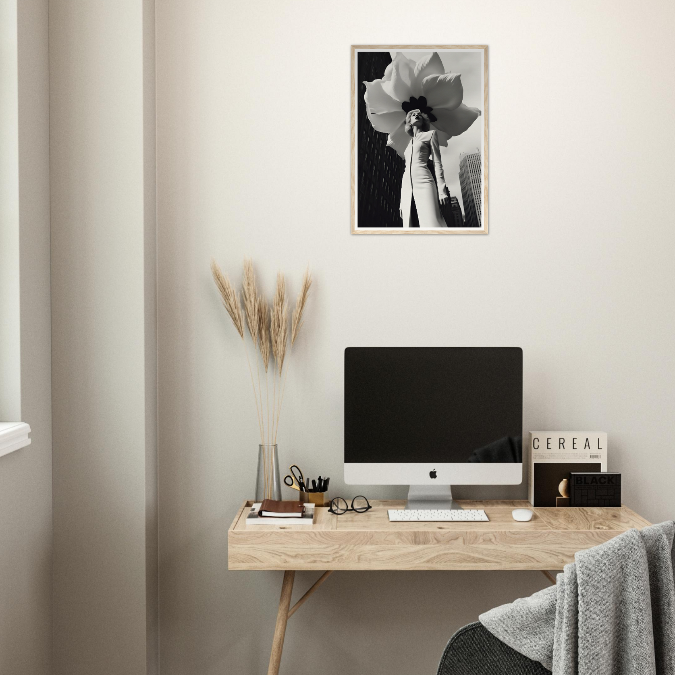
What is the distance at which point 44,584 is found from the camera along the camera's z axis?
201cm

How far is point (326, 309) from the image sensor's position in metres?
2.23

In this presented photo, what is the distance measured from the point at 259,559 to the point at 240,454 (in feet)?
1.52

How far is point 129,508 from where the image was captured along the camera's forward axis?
81.3 inches

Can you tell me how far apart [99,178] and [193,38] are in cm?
58

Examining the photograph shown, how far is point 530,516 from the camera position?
193 centimetres

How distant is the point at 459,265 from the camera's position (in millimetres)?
2224

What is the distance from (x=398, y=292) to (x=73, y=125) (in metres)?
1.14

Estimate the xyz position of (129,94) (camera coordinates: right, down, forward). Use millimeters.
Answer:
(-638, -742, 2072)

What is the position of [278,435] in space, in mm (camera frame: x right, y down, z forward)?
(-198, 327, 2233)

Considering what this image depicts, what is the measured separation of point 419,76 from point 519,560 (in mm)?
1541

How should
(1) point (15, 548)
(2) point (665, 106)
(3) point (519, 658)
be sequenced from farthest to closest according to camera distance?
(2) point (665, 106)
(1) point (15, 548)
(3) point (519, 658)

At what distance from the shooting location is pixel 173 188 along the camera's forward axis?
2.23 meters

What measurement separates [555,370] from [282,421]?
36.3 inches

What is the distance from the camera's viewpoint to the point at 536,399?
2227 mm

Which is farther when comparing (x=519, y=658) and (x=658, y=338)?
(x=658, y=338)

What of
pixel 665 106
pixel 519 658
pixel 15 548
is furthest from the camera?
pixel 665 106

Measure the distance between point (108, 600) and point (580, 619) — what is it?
1432mm

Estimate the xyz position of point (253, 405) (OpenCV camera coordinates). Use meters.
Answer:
(-0.28, 0.23, 2.23)

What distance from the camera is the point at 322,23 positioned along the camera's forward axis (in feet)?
7.29

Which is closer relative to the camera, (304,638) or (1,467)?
(1,467)

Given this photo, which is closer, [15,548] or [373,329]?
[15,548]

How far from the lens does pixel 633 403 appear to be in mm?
2223
